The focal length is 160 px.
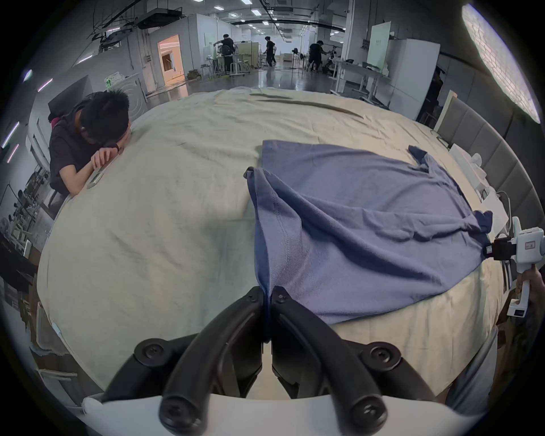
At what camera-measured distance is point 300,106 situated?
47.2 centimetres

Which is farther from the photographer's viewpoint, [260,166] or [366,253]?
[260,166]

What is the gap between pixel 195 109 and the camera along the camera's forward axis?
0.49 m

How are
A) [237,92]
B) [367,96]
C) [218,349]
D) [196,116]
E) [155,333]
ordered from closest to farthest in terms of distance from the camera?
[218,349], [155,333], [196,116], [237,92], [367,96]

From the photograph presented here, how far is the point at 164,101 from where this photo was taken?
8.735 ft

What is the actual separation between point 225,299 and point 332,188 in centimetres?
21.3

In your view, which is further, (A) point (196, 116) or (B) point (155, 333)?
(A) point (196, 116)

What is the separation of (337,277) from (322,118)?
46.0cm

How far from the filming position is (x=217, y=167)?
27.1 cm

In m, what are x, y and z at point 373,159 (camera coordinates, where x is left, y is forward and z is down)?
(-0.222, 0.296, -0.132)

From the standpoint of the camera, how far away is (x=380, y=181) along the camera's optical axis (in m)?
0.26

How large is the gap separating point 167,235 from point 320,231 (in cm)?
20.6

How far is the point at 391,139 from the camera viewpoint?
0.39 metres

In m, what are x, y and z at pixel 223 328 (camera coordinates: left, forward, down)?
(0.022, 0.060, 0.050)

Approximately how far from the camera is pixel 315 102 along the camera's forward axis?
1.678ft

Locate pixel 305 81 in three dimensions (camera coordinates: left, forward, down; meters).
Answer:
(-0.839, 3.038, -3.478)

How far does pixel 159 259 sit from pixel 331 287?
214 millimetres

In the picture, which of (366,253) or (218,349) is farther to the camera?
(366,253)

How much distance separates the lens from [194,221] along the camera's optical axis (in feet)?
0.69

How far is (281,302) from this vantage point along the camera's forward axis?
0.08 metres

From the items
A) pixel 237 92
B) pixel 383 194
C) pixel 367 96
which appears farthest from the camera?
pixel 367 96

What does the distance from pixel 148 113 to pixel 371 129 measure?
41.81 inches
